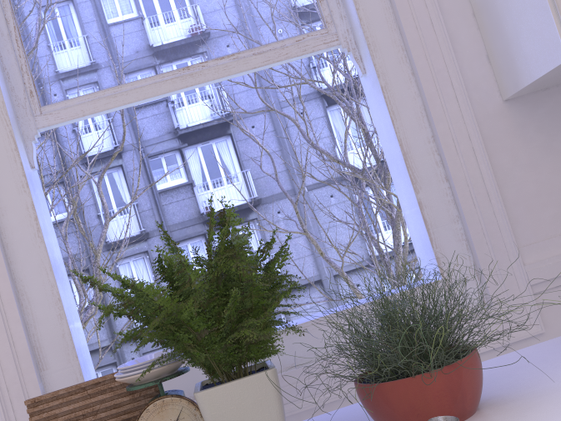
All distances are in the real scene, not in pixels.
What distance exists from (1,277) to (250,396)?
894 mm

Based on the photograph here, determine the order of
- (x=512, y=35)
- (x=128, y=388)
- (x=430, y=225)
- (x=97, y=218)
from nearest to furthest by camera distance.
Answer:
(x=128, y=388) → (x=512, y=35) → (x=430, y=225) → (x=97, y=218)

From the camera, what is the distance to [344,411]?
166cm

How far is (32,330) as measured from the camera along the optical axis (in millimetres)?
1969

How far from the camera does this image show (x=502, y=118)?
211cm

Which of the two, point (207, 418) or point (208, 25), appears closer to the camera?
point (207, 418)

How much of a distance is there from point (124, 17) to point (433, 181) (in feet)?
3.36

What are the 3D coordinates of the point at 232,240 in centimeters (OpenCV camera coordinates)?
(-9, 6, 139)

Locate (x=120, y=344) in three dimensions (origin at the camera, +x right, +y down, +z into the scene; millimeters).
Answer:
(-314, 263, 1441)

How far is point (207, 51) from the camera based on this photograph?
2.20m

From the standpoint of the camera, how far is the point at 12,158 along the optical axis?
6.59ft

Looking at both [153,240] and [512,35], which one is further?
[153,240]

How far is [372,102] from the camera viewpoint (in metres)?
2.25

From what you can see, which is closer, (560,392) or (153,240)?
(560,392)

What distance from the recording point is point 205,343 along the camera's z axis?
141cm

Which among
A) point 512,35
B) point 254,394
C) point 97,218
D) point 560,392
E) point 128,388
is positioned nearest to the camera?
point 560,392

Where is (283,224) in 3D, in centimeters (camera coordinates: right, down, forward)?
(2, 10, 539)

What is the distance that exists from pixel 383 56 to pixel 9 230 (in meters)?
1.15

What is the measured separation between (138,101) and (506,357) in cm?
122

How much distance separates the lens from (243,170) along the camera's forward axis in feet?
17.7

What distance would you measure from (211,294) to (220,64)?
0.99m

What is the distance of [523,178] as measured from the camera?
210cm

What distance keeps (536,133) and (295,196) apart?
3.37 meters
